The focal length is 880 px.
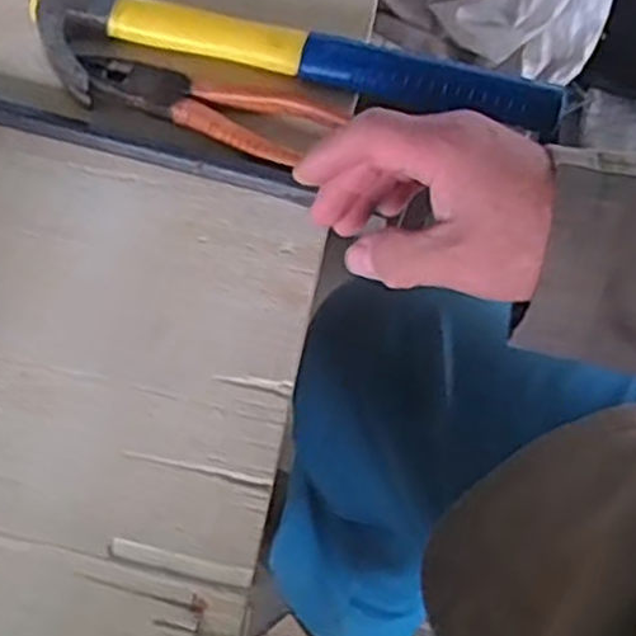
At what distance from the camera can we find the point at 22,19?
539 mm

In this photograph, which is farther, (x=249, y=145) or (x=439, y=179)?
(x=249, y=145)

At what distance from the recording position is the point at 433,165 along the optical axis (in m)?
0.388

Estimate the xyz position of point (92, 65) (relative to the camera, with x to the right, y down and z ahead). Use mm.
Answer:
(-139, -155, 519)

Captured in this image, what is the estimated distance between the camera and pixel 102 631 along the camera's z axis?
403mm

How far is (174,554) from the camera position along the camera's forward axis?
1.373 feet

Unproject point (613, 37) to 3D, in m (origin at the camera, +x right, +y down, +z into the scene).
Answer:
(0.364, -0.349, 1.079)

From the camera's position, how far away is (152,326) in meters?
0.464

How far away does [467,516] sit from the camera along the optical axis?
1.722ft

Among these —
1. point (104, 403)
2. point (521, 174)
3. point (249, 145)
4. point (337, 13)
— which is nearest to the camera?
point (521, 174)

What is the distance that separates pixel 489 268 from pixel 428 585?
0.212 meters

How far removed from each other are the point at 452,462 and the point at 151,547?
0.242 m

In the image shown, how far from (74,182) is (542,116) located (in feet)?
0.923

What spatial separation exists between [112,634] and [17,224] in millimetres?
221

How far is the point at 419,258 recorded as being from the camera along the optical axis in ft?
1.316

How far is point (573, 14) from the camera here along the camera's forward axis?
3.335 ft

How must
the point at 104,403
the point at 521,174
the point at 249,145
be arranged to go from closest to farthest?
the point at 521,174
the point at 104,403
the point at 249,145

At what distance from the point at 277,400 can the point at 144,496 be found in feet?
0.266

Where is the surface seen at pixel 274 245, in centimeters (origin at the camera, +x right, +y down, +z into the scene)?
(-2.5, -4.2, 49.1)

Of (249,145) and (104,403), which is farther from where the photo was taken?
(249,145)

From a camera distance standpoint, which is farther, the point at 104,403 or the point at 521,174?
the point at 104,403

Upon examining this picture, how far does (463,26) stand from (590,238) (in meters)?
0.742

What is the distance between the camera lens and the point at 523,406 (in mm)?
574
